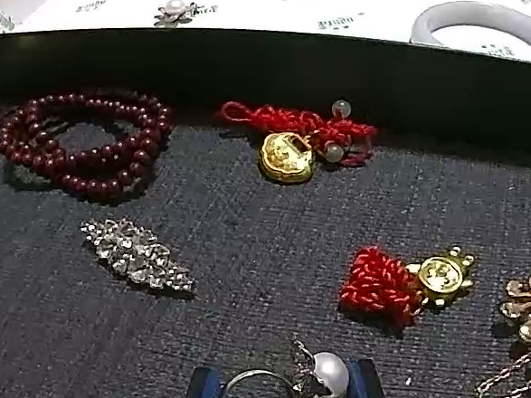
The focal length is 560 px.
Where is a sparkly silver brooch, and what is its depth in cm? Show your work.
Pixel: (138, 255)
Edge pixels: (126, 280), (151, 232)
Apparent size = √((151 - 126)² + (280 - 232)²) = 54 px
True size ≈ 1.6 cm
Distance = focal length · true size / apparent size = 560 · 1.6 / 54 = 16.6 cm
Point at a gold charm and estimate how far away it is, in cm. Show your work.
Pixel: (300, 142)
Edge pixels: (258, 158), (315, 158)
Apparent size = 315 - 258 = 57 px
True size ≈ 1.9 cm
Distance = focal length · true size / apparent size = 560 · 1.9 / 57 = 18.7 cm
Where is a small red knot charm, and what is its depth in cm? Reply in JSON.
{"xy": [403, 285], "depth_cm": 13.8}
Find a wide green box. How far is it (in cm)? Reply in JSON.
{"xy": [277, 74], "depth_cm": 18.6}
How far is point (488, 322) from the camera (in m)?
0.140
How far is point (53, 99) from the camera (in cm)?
20.5
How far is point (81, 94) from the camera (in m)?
0.208
